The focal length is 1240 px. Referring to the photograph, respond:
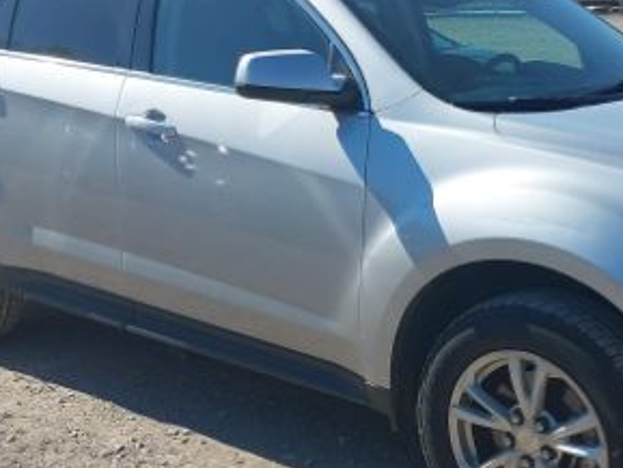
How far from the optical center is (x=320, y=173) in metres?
3.98

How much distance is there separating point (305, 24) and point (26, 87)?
1.38 meters

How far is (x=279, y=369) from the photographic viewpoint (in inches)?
168

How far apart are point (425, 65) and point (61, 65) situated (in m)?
1.66

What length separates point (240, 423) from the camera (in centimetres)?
485

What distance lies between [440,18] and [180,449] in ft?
6.05

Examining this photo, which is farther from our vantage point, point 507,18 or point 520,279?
point 507,18

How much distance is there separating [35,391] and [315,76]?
2.12 meters

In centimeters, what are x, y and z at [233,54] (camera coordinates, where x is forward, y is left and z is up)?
(446, 28, 64)

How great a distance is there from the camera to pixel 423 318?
12.5 ft

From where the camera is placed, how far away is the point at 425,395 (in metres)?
3.74

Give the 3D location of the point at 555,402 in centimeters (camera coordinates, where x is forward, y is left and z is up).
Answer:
(351, -70, -48)

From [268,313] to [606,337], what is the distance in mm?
1309

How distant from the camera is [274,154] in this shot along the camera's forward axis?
13.5 ft

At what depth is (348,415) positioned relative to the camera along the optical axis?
4914mm

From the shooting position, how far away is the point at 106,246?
4.77 metres

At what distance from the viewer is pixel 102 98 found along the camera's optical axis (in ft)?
15.6

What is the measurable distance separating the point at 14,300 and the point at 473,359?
8.88ft

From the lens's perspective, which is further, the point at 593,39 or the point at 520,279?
the point at 593,39

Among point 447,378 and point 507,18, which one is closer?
point 447,378

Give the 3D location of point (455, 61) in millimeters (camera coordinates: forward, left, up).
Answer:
(4212, -495, 592)
